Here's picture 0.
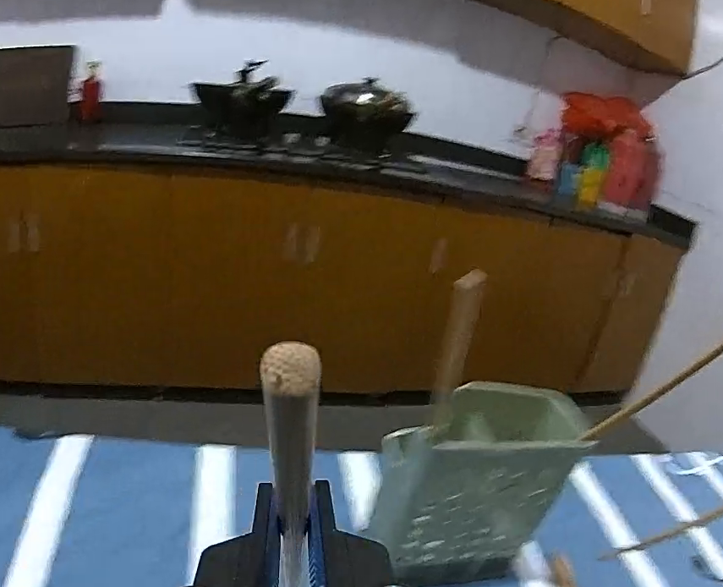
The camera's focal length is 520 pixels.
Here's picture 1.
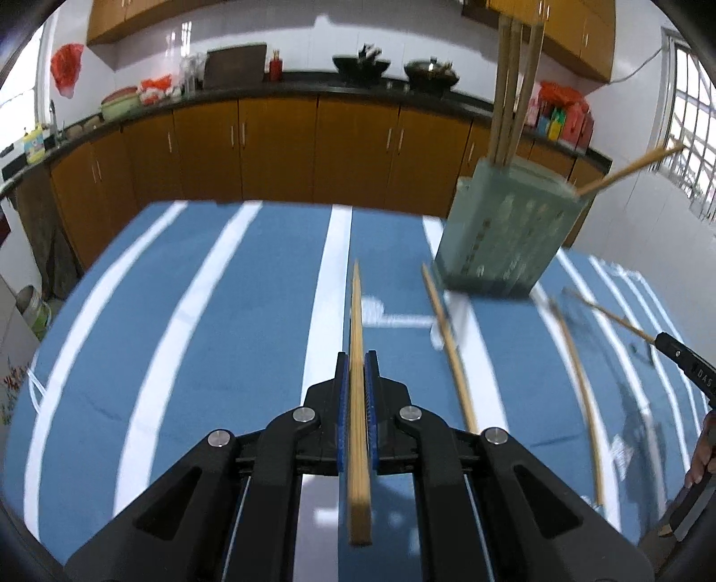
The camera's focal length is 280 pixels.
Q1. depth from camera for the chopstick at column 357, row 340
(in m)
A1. 0.14

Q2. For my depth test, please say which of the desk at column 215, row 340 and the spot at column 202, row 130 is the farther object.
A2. spot at column 202, row 130

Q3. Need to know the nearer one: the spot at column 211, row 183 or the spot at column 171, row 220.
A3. spot at column 171, row 220

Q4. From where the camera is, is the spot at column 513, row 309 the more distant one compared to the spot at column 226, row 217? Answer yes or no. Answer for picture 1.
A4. No

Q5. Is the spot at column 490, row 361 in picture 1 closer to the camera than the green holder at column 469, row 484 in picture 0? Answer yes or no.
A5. Yes

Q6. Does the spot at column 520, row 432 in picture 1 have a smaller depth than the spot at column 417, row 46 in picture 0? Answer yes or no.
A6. Yes

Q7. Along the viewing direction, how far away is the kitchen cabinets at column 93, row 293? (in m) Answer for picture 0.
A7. 1.30

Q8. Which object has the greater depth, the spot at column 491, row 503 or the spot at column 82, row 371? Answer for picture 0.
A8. spot at column 82, row 371

